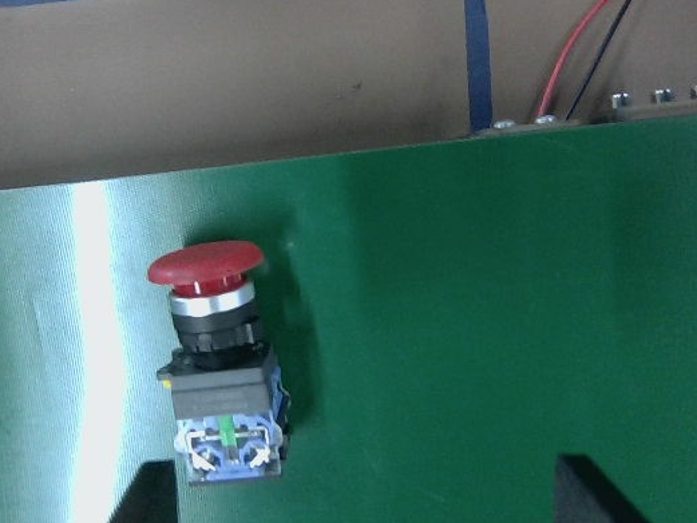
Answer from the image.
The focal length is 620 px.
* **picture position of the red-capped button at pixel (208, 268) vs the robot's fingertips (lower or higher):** higher
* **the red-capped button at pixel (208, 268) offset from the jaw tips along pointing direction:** 4.8 cm
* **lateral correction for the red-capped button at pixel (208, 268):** left
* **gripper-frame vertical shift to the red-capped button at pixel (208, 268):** 4.6 cm up
